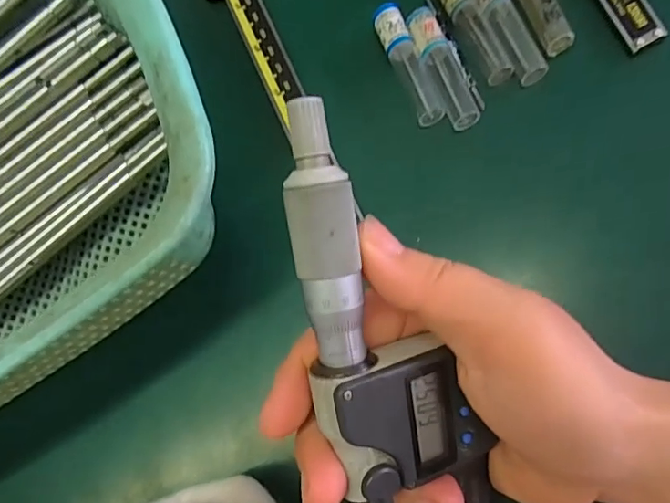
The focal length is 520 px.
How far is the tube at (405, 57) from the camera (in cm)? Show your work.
Edge pixels: (381, 5), (437, 123)
Actual size ~ 6.1 cm
Size in pixels = sqrt((437 - 381)**2 + (123 - 5)**2) = 131 px
Distance from the camera = focal length * actual size / size in pixels = 520 * 6.1 / 131 = 24.2 cm
